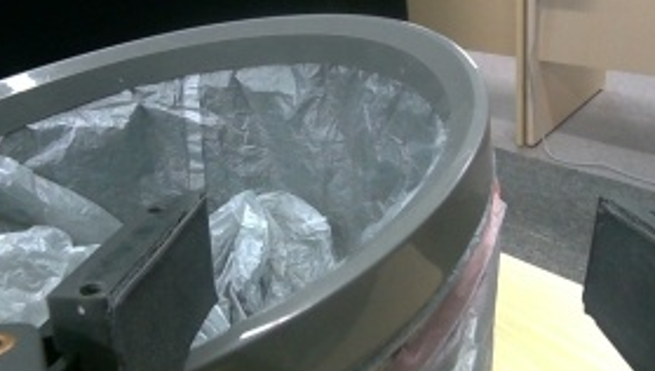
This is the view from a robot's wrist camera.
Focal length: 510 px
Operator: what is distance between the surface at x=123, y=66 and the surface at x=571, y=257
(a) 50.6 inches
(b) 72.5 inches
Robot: (a) 50.6 inches
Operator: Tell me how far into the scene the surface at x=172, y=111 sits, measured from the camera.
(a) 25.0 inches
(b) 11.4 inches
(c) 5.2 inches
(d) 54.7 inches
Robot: (b) 11.4 inches
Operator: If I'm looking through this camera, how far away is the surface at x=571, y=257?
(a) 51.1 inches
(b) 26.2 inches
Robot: (a) 51.1 inches
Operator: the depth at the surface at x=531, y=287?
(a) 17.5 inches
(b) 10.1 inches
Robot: (a) 17.5 inches
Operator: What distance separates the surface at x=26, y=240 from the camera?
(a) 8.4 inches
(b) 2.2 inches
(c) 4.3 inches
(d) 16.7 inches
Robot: (a) 8.4 inches
